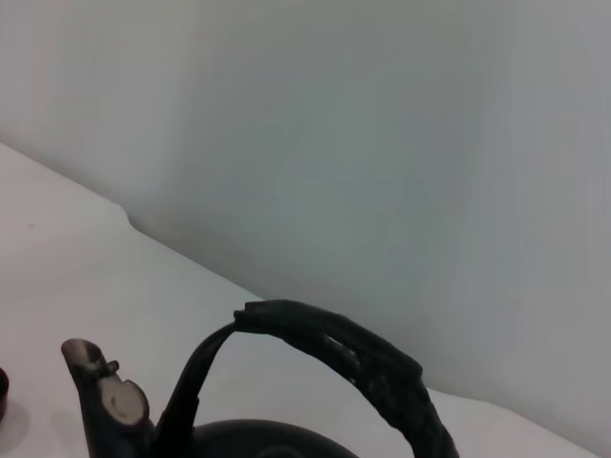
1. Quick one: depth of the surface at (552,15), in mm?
348
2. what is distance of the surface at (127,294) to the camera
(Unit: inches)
18.5
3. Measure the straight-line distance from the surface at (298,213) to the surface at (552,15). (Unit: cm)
23.2
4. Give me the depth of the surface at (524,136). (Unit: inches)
14.6
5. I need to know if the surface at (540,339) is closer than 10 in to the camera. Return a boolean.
false
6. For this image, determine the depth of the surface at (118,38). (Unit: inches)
22.7
